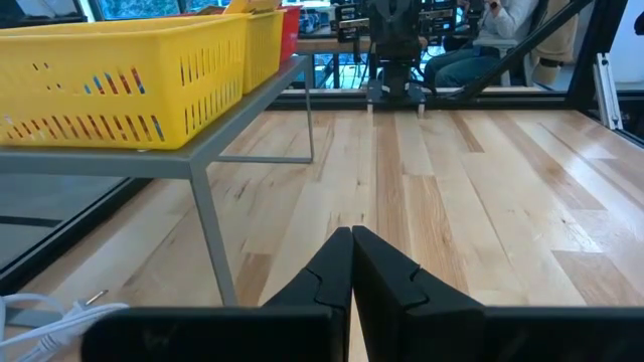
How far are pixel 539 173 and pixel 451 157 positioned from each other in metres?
0.117

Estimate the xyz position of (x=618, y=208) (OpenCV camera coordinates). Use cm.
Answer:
(33.0, 2.8, 36.2)

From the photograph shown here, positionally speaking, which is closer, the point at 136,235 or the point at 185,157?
the point at 185,157

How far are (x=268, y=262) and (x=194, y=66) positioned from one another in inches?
8.03

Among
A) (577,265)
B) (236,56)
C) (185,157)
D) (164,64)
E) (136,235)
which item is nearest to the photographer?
(164,64)

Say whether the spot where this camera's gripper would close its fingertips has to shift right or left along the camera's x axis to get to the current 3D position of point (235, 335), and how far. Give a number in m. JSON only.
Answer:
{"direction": "left", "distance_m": 0.020}

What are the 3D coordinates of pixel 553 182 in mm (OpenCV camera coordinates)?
(297, -2, 418)

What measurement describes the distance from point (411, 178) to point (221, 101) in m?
0.306

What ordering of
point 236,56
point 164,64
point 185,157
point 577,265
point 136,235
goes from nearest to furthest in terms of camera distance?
point 164,64, point 185,157, point 236,56, point 577,265, point 136,235

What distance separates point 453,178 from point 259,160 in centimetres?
28.9

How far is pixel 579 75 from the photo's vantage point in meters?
0.626

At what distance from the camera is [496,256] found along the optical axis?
1.005 feet

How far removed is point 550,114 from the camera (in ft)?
2.113

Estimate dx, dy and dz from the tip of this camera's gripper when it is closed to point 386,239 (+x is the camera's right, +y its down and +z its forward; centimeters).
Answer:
(5.4, 3.8, 22.6)

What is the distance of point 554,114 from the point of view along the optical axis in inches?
25.31

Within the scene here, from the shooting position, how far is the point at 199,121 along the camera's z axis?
0.582 feet

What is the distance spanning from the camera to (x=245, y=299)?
0.908 feet

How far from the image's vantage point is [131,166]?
16.2 centimetres

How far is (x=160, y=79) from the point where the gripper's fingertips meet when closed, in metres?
0.109

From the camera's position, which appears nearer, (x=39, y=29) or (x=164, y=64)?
(x=164, y=64)

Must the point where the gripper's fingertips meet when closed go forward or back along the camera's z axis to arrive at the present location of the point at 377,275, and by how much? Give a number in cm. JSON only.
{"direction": "back", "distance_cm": 3.6}

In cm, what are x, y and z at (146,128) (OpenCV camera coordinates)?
(-8.7, -2.7, 15.8)

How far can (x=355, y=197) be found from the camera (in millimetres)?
409

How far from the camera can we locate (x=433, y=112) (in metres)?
0.685

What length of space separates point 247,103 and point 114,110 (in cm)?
9.8

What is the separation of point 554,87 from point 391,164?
20.26 inches
